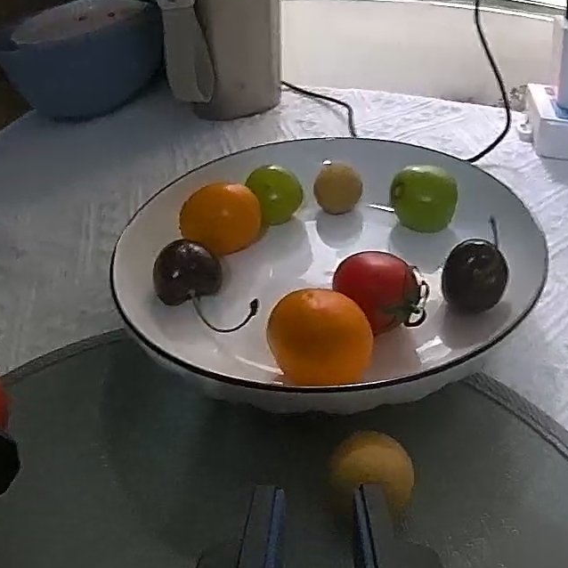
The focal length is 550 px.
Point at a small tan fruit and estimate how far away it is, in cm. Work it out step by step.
Pixel: (372, 464)
Endpoints: (328, 463), (414, 480)
Span in the image = √((414 − 328)² + (480 − 463)²) = 88 px
Physical span ≈ 2.5 cm
Depth = focal length × physical span / span in the image = 550 × 2.5 / 88 = 15.6 cm
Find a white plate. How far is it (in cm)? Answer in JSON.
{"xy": [323, 239], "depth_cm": 25.5}
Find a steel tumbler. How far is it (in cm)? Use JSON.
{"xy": [226, 13], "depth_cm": 30.8}
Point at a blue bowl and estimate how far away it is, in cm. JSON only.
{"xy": [75, 60], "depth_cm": 33.6}
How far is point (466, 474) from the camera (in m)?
0.172
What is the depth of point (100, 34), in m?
0.326
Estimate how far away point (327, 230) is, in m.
0.259
